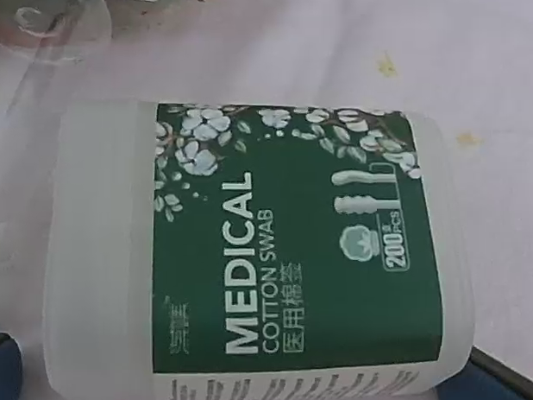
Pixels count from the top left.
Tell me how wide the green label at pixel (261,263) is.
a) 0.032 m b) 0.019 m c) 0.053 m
c

